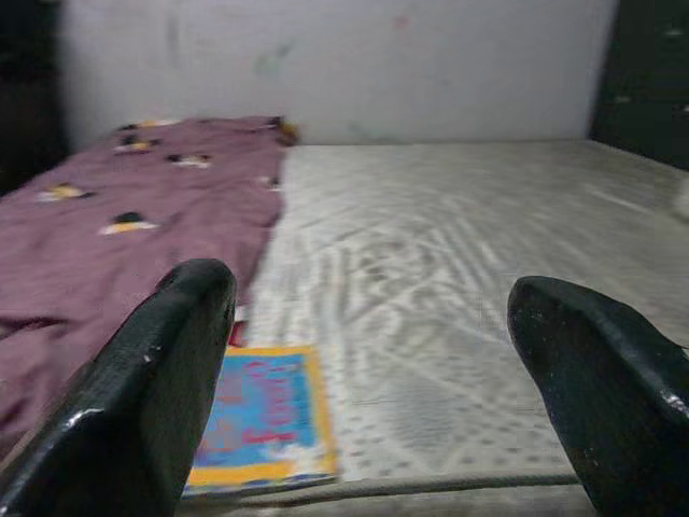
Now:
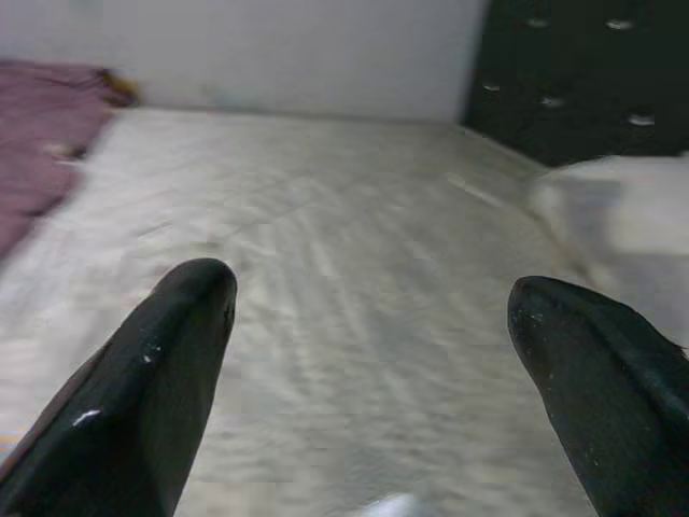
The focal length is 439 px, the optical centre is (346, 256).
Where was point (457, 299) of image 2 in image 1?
[612, 283]
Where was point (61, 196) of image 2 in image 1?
[278, 212]
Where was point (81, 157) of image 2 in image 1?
[278, 185]
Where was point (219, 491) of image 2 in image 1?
[460, 390]
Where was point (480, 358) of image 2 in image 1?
hidden
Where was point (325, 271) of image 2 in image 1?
[493, 262]
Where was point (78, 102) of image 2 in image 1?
[261, 144]
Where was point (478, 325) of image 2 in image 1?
[635, 302]
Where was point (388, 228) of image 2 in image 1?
[537, 231]
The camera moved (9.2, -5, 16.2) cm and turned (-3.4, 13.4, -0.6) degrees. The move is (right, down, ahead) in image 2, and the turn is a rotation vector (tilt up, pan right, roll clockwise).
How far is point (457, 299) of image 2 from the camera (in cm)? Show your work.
Match in image 1: (612, 283)
Lens distortion: small
Without the rotation = (612, 283) rotated by (3.4, -13.4, 0.6) degrees = (487, 257)
Shift in y = 257 - 299 = -42 px
Pixels from centre = 257 - 256 = 1 px
Depth = (focal length * move down - pixels from centre * move ahead) / shift = (439 * (-5) - 1 * 16.2) / (-42) = (-2195 - 16.2) / (-42) = -2211.2 / (-42) = 52.6 cm
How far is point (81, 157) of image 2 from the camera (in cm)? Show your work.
Match in image 1: (278, 185)
Lens distortion: small
Without the rotation = (278, 185) rotated by (3.4, -13.4, 0.6) degrees = (166, 151)
Shift in x = 166 - 81 = 85 px
Pixels from centre = 166 - 346 = -180 px
Depth = (focal length * move right - pixels from centre * move ahead) / shift = (439 * 9.2 - (-180) * 16.2) / 85 = (4038.8 - (-2916)) / 85 = 6954.8 / 85 = 81.8 cm
